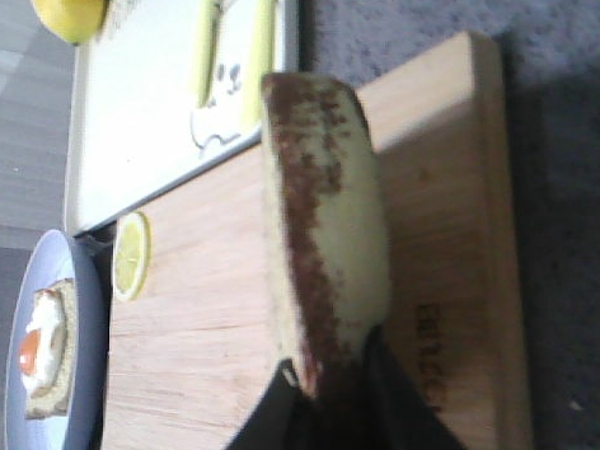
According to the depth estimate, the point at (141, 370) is thirty-eight centimetres from the camera.
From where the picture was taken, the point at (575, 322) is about seventeen centimetres away.
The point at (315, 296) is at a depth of ten centimetres.
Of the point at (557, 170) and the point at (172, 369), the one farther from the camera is the point at (172, 369).
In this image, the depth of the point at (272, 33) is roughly thirty-three centimetres.
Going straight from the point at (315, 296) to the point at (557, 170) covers eleven centimetres.
